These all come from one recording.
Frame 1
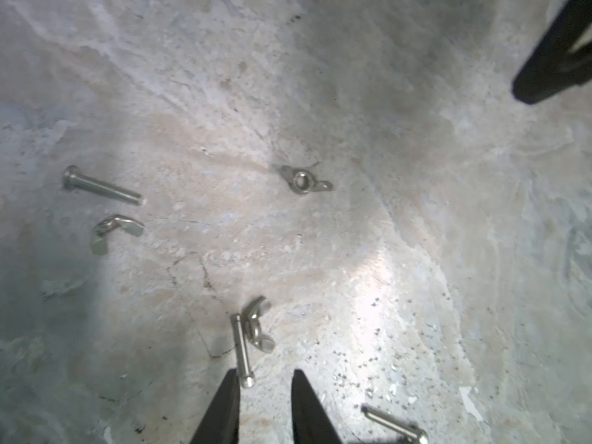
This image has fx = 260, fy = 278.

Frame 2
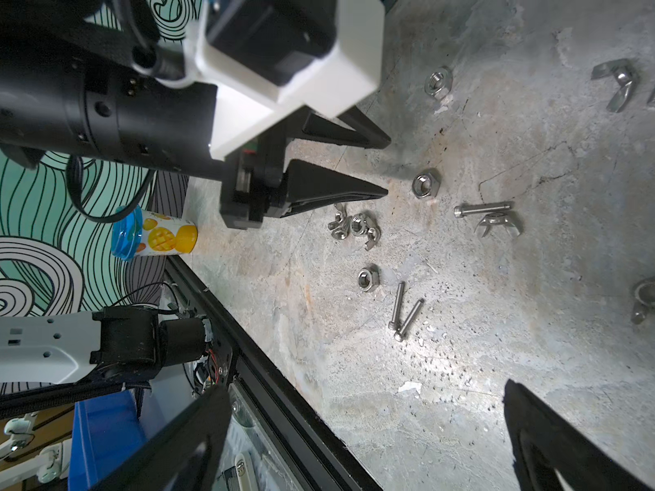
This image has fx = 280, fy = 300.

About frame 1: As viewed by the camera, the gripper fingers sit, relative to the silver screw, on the right.
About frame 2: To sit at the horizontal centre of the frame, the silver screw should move left.
